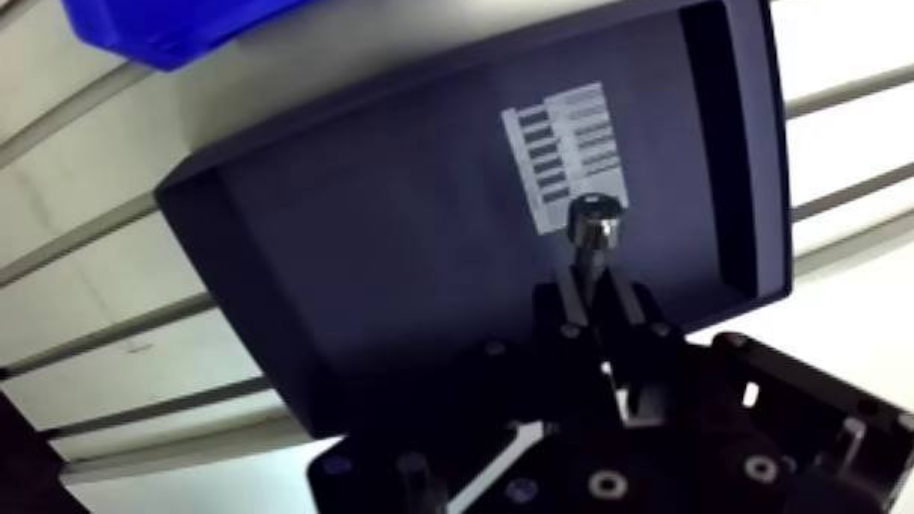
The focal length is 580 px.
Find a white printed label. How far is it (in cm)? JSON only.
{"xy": [562, 154], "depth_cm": 20.2}
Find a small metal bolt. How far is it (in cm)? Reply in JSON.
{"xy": [594, 222], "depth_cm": 16.2}
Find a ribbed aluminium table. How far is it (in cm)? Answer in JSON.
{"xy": [907, 142], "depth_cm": 21.6}
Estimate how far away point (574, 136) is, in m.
0.20
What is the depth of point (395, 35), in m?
0.18
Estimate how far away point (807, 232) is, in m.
0.24
